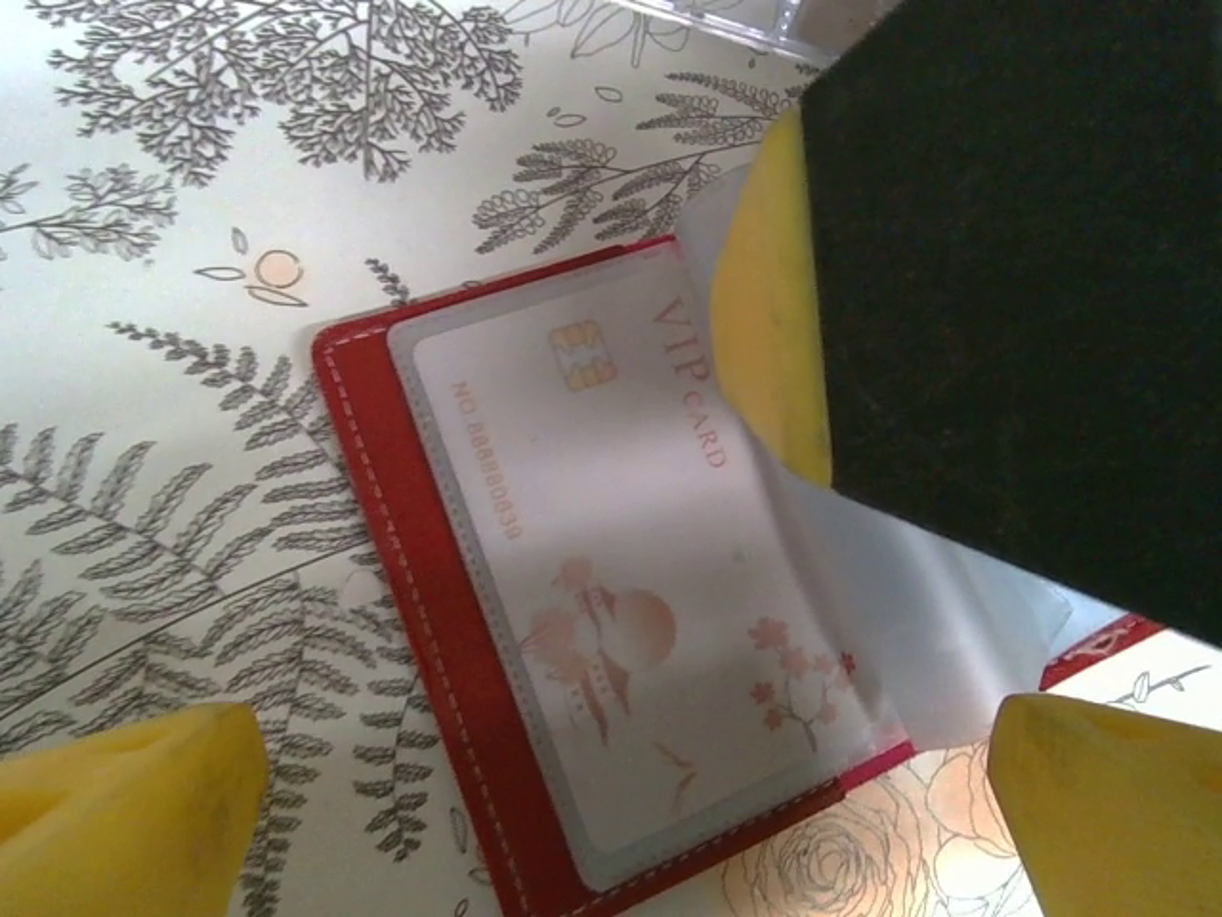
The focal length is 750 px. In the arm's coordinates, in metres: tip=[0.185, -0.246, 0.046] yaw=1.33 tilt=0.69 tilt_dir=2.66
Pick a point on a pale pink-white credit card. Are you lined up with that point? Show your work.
Pale pink-white credit card: pixel (631, 554)
Going straight down, the gripper lands at: (600, 710)
Offset right in the image ≈ 0.005 m
Offset up in the image ≈ 0.025 m
Image right, in the arm's axes = (cos(yaw), sin(yaw)) = (cos(1.33), sin(1.33)) = (0.238, 0.971)
Image up, in the arm's axes = (-sin(yaw), cos(yaw)) = (-0.971, 0.238)
Move = offset right · image right + offset up · image up = 0.005 · (0.238, 0.971) + 0.025 · (-0.971, 0.238) = (-0.023, 0.011) m
Goal = tip + move = (0.185, -0.246) + (-0.023, 0.011) = (0.162, -0.235) m
Distance to move = √((-0.023)² + 0.011²) = 0.025 m
Lined up (within 0.02 m)? 0.025 ≥ 0.02, so no
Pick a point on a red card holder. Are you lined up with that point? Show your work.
Red card holder: pixel (409, 572)
Going straight down, the gripper lands at: (600, 710)
Offset right in the image ≈ -0.031 m
Offset up in the image ≈ 0.022 m
Image right, in the arm's axes = (cos(yaw), sin(yaw)) = (cos(1.33), sin(1.33)) = (0.238, 0.971)
Image up, in the arm's axes = (-sin(yaw), cos(yaw)) = (-0.971, 0.238)
Move = offset right · image right + offset up · image up = -0.031 · (0.238, 0.971) + 0.022 · (-0.971, 0.238) = (-0.029, -0.025) m
Goal = tip + move = (0.185, -0.246) + (-0.029, -0.025) = (0.156, -0.271) m
Distance to move = √((-0.029)² + (-0.025)²) = 0.038 m
Lined up (within 0.02 m)? 0.038 ≥ 0.02, so no
